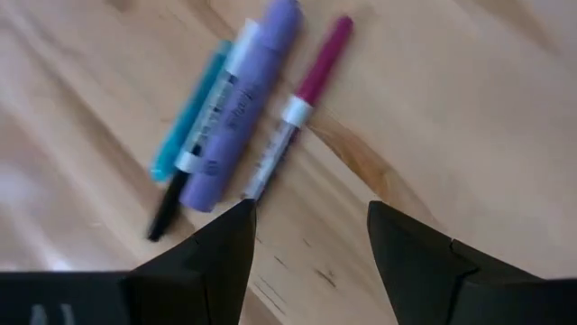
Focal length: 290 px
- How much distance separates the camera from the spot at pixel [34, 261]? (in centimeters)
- ~20.6 centimeters
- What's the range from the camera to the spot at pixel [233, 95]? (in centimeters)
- ~16.0 centimeters
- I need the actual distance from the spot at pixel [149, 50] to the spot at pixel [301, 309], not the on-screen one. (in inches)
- ~7.3 inches
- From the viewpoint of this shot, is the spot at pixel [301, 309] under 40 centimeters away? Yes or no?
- yes
